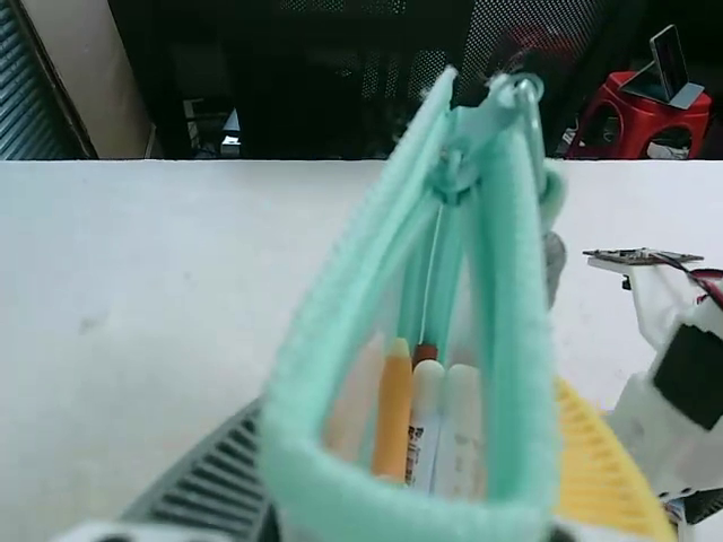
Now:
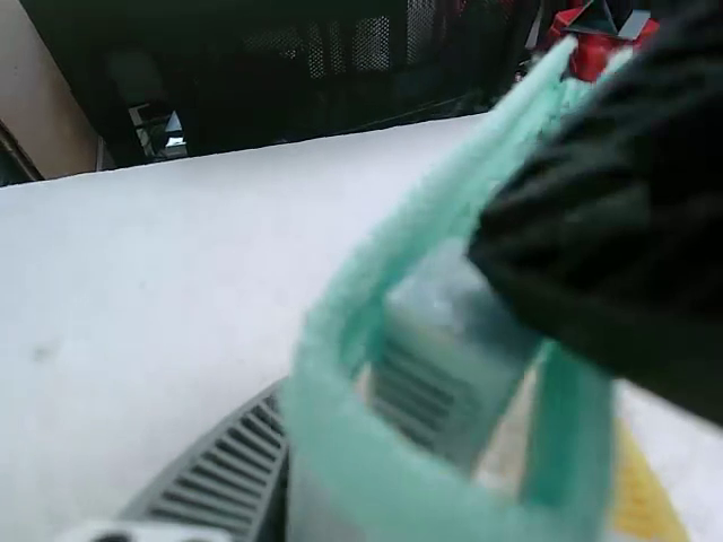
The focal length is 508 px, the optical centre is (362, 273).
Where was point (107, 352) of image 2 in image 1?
[148, 335]
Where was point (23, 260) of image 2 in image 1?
[75, 233]
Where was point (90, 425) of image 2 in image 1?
[126, 402]
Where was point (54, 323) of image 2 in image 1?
[100, 299]
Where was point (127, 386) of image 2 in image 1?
[164, 370]
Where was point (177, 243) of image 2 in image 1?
[224, 240]
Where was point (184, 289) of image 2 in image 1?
[226, 285]
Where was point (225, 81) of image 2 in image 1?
[282, 90]
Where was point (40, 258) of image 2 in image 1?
[91, 234]
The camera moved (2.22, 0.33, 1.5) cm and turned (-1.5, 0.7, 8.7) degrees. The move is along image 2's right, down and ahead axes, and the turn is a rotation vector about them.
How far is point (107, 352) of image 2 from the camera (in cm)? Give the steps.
Match in image 1: (148, 335)
Lens distortion: small
With the camera's turn undone = (148, 335) rotated by (1.5, -0.7, -8.7) degrees = (152, 354)
Parallax in x = 152 - 107 = 45 px
Pixels from centre = 152 - 362 = -210 px
Depth = (focal length * move right - pixels from centre * move ahead) / parallax = (508 * 2.22 - (-210) * 1.5) / 45 = (1127.76 - (-315)) / 45 = 1442.76 / 45 = 32.1 cm
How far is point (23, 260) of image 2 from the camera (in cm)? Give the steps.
Match in image 1: (75, 233)
Lens distortion: small
With the camera's turn undone = (75, 233) rotated by (1.5, -0.7, -8.7) degrees = (63, 264)
Parallax in x = 63 - 23 = 40 px
Pixels from centre = 63 - 362 = -299 px
Depth = (focal length * move right - pixels from centre * move ahead) / parallax = (508 * 2.22 - (-299) * 1.5) / 40 = (1127.76 - (-448.5)) / 40 = 1576.26 / 40 = 39.4 cm
